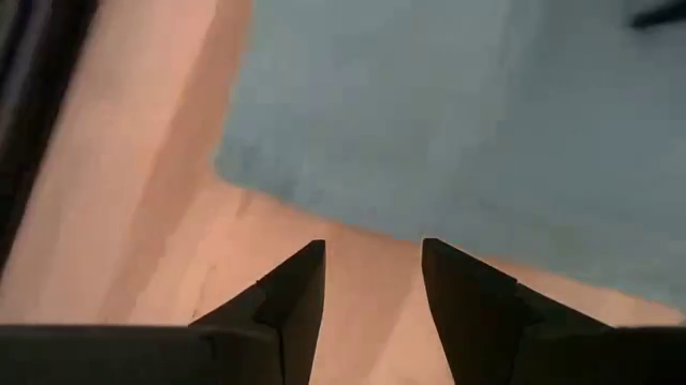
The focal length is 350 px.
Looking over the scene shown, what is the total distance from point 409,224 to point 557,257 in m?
0.063

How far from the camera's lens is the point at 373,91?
14.6 cm

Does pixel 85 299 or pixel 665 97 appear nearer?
pixel 665 97

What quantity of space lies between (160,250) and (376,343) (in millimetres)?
107

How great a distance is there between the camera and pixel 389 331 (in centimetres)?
15.1

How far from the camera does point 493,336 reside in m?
0.066

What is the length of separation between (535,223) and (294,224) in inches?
3.99

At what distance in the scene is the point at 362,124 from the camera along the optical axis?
147 millimetres

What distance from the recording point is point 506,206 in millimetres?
143

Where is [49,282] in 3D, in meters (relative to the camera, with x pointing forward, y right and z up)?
(0.167, -0.142, -0.044)

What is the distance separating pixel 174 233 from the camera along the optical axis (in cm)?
15.9

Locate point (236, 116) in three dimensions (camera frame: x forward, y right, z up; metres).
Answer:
(0.153, -0.047, 0.033)

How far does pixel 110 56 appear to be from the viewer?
6.18 inches

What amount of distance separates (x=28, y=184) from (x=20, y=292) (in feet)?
0.175

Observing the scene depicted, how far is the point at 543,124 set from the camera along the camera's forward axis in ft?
0.459

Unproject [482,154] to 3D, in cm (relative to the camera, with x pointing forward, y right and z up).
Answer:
(14.3, 5.8, 1.6)

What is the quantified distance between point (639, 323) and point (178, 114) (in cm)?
21.5

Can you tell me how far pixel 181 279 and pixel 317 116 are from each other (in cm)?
9.7

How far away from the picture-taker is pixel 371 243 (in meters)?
0.150

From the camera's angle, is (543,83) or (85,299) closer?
(543,83)

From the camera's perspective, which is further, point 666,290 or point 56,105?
point 56,105
